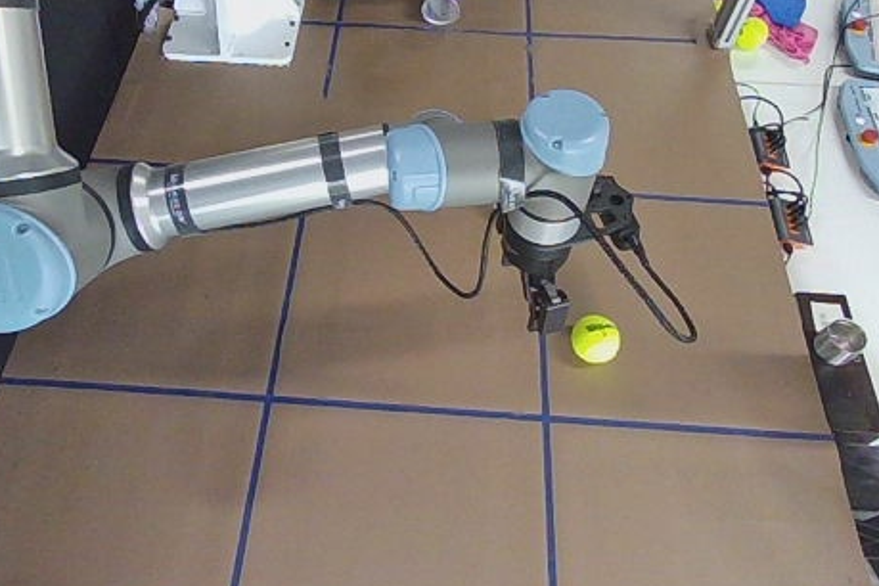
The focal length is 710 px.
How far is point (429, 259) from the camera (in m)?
1.15
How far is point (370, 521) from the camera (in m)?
0.93
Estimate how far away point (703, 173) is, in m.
1.26
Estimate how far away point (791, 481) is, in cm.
95.5
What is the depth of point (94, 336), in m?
1.08
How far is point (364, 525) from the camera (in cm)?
92.6
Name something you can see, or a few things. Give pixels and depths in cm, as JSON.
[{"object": "silver metal cup", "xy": [841, 341], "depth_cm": 108.3}, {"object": "pink cloth", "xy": [801, 39], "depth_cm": 158.0}]
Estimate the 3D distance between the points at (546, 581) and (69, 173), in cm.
74.0
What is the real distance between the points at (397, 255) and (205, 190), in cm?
48.4
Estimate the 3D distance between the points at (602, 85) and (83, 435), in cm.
107.8
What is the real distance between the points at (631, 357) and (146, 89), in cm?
99.9
